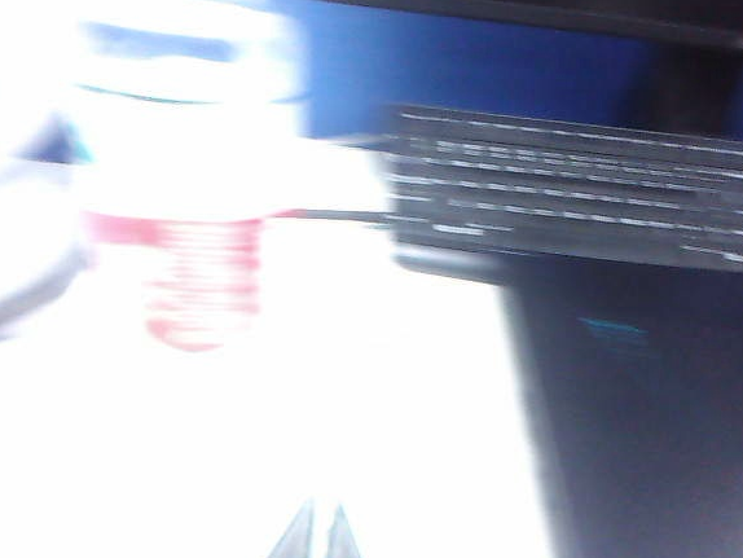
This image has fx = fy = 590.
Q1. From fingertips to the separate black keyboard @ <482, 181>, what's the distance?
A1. 0.312 m.

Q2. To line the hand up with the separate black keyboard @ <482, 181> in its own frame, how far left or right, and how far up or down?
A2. Right: 0.073 m and down: 0.058 m.

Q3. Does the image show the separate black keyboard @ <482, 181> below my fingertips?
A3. No.

